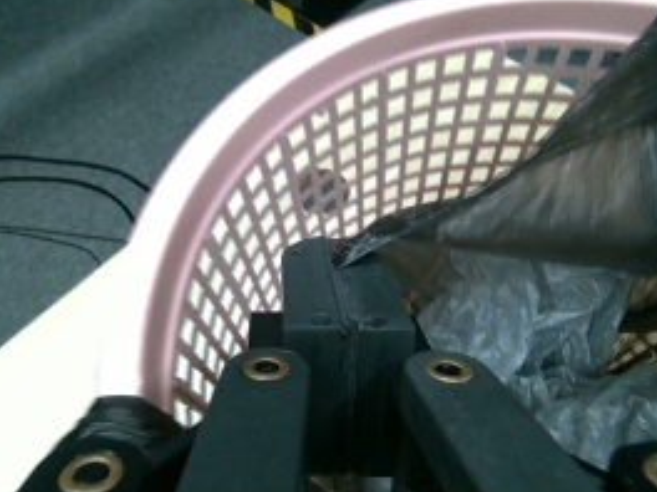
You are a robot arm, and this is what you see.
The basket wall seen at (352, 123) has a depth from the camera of 21.8 cm.
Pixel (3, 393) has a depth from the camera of 37.8 cm.
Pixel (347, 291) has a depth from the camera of 9.6 cm.
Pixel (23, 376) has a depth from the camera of 38.5 cm.
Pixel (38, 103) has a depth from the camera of 142.8 cm.
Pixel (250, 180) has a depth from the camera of 18.9 cm.
